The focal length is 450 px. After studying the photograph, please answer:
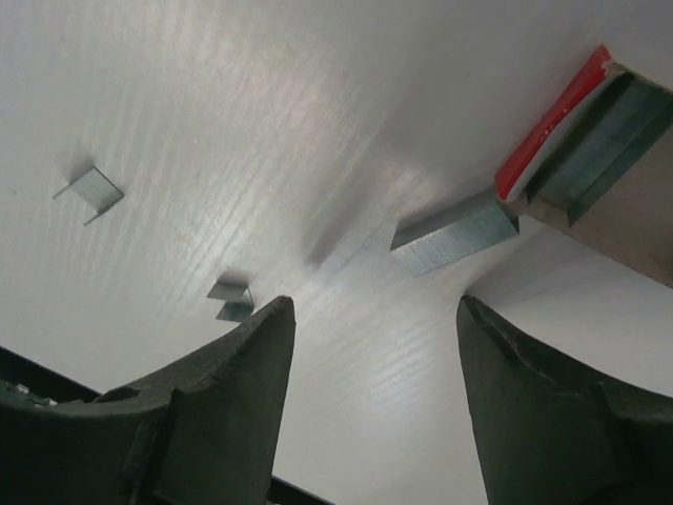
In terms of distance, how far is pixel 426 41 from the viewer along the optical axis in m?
0.10

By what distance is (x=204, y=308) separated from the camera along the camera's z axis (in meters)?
0.19

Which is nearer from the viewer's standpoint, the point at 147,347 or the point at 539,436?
the point at 539,436

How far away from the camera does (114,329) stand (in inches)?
8.52

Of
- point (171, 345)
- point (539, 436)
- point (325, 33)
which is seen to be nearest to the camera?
point (539, 436)

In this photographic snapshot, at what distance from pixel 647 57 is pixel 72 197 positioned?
0.17 m

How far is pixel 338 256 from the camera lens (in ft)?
0.48

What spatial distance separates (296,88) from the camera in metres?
0.11

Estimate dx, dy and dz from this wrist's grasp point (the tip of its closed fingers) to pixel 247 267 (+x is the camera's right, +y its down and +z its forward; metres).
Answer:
(-0.044, -0.012, 0.013)

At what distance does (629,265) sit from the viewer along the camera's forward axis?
0.11 m

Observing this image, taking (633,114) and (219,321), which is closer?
(633,114)

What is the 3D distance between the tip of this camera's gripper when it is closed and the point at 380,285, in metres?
0.007

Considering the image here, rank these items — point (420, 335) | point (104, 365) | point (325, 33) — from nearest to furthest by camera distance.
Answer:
point (325, 33) < point (420, 335) < point (104, 365)

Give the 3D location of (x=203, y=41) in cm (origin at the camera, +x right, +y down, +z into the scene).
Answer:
(-3.2, -5.0, 11.1)

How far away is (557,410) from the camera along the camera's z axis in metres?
0.07

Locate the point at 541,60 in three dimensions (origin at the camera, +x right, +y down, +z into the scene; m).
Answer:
(0.043, -0.041, 0.091)

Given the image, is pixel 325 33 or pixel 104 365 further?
pixel 104 365

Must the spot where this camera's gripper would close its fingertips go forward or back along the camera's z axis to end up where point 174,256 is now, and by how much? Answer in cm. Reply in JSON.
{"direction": "forward", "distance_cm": 2.0}

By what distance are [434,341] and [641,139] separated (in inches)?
3.76

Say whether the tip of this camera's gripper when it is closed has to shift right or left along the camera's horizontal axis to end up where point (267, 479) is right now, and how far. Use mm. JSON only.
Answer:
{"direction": "left", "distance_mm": 31}

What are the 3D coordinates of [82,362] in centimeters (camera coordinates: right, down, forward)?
(-13.2, 5.8, 24.9)

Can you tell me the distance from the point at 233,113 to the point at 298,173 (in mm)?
23

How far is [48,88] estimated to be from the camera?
0.13m

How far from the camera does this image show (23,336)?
245mm

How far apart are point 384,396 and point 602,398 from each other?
0.450 feet

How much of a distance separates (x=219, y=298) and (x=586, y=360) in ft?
0.43

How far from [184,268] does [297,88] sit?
0.09 metres
